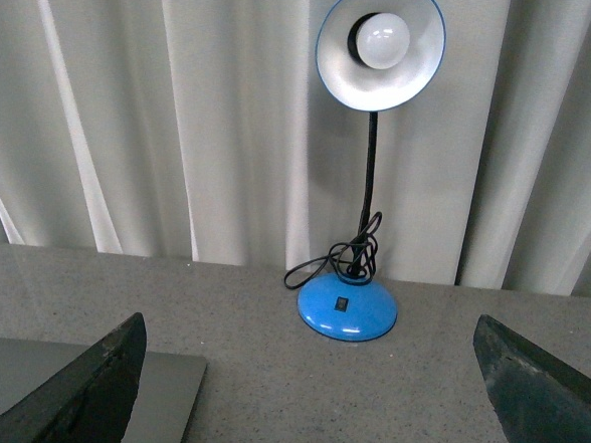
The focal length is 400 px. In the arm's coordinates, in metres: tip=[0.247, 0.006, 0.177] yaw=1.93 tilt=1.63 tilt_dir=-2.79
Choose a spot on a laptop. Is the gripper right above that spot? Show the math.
Laptop: at (164, 401)
Where the gripper would land: below the picture
Error right in the picture ≈ -0.125 m
Error up in the picture ≈ 0.216 m
Picture right, in the arm's axes = (cos(yaw), sin(yaw)) = (cos(1.93), sin(1.93)) = (-0.352, 0.936)
Picture up, in the arm's axes = (-sin(yaw), cos(yaw)) = (-0.936, -0.352)
Move = error right × picture right + error up × picture up = -0.125 × (-0.352, 0.936) + 0.216 × (-0.936, -0.352) = (-0.158, -0.193) m
New position = tip + move = (0.247, 0.006) + (-0.158, -0.193) = (0.089, -0.187) m
Distance to move = √((-0.158)² + (-0.193)²) = 0.249 m
Lined up (within 0.02 m)? 0.249 ≥ 0.02, so no
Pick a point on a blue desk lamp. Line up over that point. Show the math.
Blue desk lamp: at (348, 308)
Where the gripper would land: below the picture
Error right in the picture ≈ 0.089 m
Error up in the picture ≈ 0.347 m
Picture right, in the arm's axes = (cos(yaw), sin(yaw)) = (cos(1.93), sin(1.93)) = (-0.352, 0.936)
Picture up, in the arm's axes = (-sin(yaw), cos(yaw)) = (-0.936, -0.352)
Move = error right × picture right + error up × picture up = 0.089 × (-0.352, 0.936) + 0.347 × (-0.936, -0.352) = (-0.356, -0.039) m
New position = tip + move = (0.247, 0.006) + (-0.356, -0.039) = (-0.109, -0.033) m
Distance to move = √((-0.356)² + (-0.039)²) = 0.358 m
Lined up before moving (within 0.02 m)? 0.358 ≥ 0.02, so no
